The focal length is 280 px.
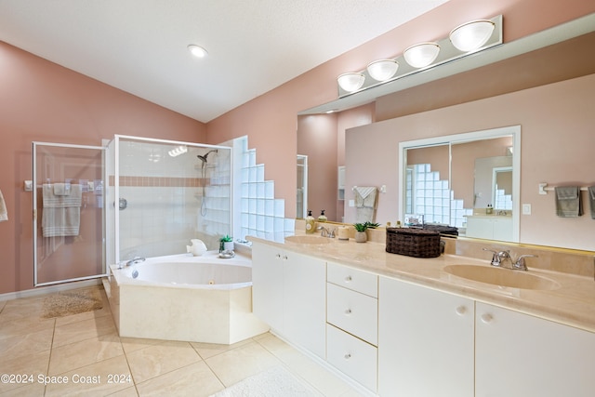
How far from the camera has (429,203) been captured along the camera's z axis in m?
1.81

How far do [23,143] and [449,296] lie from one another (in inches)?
178

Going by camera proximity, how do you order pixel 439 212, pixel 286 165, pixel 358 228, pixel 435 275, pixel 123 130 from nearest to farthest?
pixel 435 275
pixel 439 212
pixel 358 228
pixel 286 165
pixel 123 130

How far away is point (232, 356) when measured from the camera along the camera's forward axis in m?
2.14

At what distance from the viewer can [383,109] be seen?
81.6 inches

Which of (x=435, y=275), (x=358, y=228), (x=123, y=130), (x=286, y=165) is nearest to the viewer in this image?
(x=435, y=275)

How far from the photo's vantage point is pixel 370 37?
2.10 meters

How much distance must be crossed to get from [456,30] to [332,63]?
1.06 metres

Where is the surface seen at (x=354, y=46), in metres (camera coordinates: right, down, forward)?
(0.46, -1.22, 2.23)

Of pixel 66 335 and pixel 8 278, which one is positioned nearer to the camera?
pixel 66 335

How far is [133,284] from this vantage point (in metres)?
2.42

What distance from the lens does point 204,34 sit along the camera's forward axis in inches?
93.7

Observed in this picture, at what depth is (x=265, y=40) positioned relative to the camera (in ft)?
7.62

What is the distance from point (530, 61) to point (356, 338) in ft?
5.60

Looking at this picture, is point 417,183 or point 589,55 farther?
point 417,183

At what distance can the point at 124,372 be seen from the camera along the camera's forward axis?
1.93 m

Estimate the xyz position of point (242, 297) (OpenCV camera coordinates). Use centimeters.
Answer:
(-47, 84, 236)

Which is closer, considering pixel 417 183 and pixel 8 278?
pixel 417 183

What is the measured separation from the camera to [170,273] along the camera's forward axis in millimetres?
3168

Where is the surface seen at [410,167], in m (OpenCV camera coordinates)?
(0.77, -0.21, 1.90)

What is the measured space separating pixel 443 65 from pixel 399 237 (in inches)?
43.2

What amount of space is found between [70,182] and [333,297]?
12.0 ft

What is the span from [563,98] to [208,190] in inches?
138
